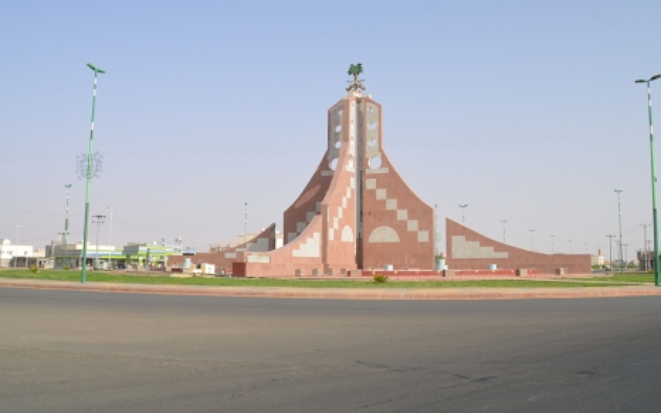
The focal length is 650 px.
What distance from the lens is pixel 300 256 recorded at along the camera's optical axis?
43.1 m

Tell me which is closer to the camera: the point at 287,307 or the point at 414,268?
the point at 287,307

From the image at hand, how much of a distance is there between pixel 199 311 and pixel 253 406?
32.1 ft

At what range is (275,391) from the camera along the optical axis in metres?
6.25

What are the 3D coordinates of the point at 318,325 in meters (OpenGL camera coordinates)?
(-0.21, -2.16, -11.95)

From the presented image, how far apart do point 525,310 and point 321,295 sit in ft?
26.2

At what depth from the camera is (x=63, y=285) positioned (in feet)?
85.5

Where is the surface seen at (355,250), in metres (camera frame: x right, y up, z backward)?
(1.89, -3.33, -49.61)

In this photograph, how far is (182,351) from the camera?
345 inches

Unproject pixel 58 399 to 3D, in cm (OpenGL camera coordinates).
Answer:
(-238, -169, -585)

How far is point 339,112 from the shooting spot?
50.0m

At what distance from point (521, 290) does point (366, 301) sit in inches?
275

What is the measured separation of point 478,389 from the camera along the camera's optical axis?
6306 mm

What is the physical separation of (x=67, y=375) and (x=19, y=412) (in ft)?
5.06

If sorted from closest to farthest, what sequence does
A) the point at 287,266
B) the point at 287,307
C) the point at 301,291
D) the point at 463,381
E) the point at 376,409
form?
the point at 376,409, the point at 463,381, the point at 287,307, the point at 301,291, the point at 287,266

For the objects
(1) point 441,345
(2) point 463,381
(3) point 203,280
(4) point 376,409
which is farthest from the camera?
(3) point 203,280

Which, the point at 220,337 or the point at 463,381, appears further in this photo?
the point at 220,337

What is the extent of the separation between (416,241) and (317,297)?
2744 cm

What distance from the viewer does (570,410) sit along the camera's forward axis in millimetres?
5465

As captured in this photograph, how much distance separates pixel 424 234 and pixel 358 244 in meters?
5.26

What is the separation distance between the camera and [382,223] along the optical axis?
49.1 metres

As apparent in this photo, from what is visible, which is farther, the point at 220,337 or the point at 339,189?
the point at 339,189

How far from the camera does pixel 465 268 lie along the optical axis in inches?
1871
